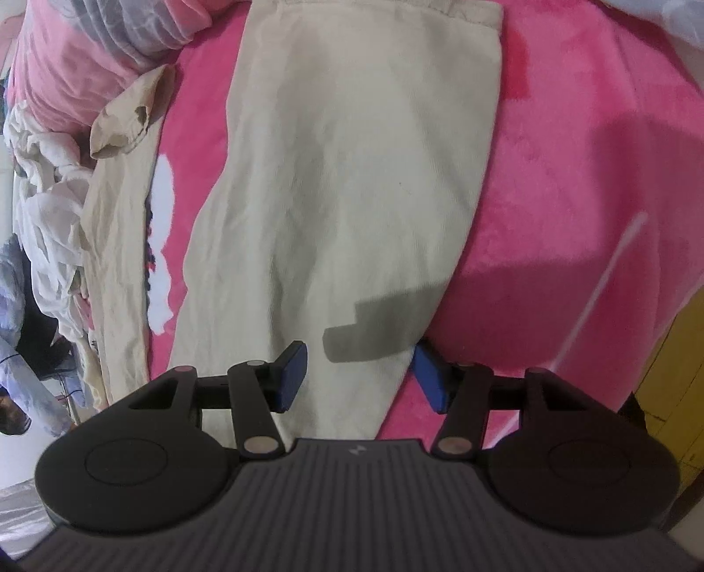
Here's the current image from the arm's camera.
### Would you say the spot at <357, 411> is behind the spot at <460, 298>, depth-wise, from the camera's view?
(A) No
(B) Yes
B

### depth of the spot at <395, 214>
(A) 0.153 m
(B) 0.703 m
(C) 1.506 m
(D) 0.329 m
A

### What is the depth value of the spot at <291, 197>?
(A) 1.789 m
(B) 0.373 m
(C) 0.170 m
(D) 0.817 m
C

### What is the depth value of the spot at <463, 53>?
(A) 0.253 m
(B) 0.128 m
B

